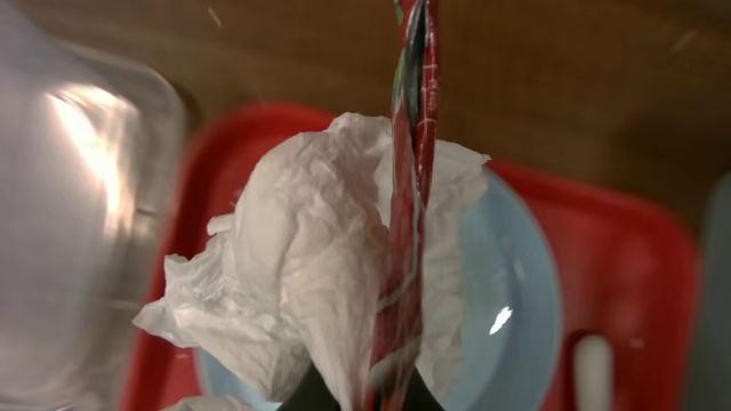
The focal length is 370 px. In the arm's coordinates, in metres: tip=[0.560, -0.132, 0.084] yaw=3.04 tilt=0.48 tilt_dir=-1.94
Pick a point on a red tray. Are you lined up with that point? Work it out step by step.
Red tray: at (620, 243)
Going straight down, the gripper lands at: (339, 277)
Error right in the picture ~ 0.156 m
Error up in the picture ~ 0.016 m
Picture right, in the arm's axes = (cos(yaw), sin(yaw)) = (cos(3.04), sin(3.04)) = (-0.995, 0.101)
Picture up, in the arm's axes = (-sin(yaw), cos(yaw)) = (-0.101, -0.995)
Move = error right * picture right + error up * picture up = 0.156 * (-0.995, 0.101) + 0.016 * (-0.101, -0.995) = (-0.157, 0.000) m
New position = tip + move = (0.560, -0.132) + (-0.157, 0.000) = (0.403, -0.132) m
Length of the move = sqrt((-0.157)**2 + 0.000**2) = 0.157 m
Lined up (within 0.02 m)? 0.157 >= 0.02, so no
